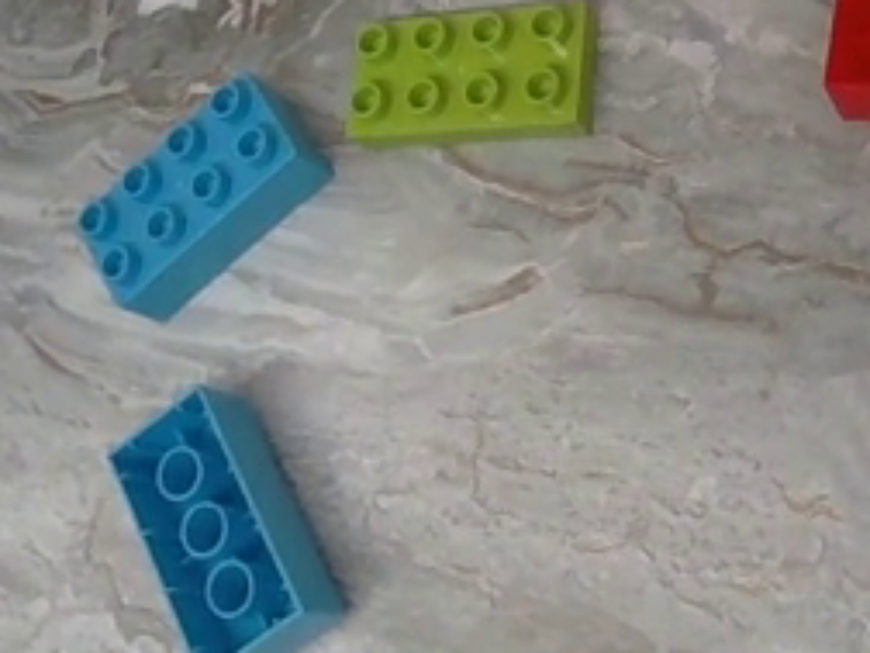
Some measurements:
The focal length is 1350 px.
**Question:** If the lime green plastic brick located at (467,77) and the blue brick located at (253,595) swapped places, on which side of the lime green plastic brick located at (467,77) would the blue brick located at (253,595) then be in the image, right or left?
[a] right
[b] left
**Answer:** [a] right

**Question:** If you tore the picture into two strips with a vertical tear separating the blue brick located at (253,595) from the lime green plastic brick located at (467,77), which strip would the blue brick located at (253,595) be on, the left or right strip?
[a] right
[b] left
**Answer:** [b] left

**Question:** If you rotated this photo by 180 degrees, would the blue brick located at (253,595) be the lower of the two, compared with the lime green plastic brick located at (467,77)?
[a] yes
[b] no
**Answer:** [b] no

